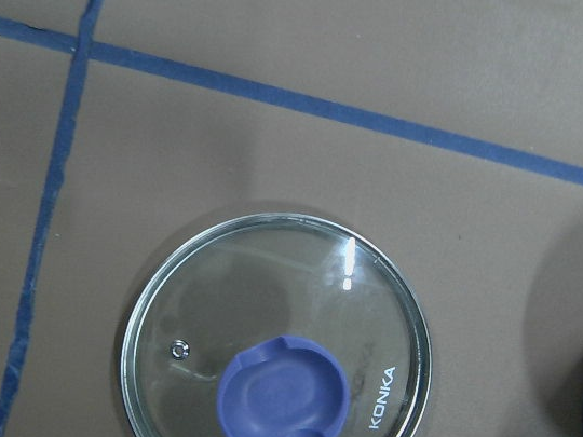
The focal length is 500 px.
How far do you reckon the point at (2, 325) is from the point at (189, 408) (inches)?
Roughly 4.5 in in a straight line.

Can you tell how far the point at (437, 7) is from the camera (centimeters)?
28.9 cm or so.

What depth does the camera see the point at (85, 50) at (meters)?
The depth is 0.273 m.

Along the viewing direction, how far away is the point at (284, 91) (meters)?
Its depth is about 0.283 m.

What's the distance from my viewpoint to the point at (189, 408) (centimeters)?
Maybe 27.5 cm.

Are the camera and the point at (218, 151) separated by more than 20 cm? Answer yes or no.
Yes

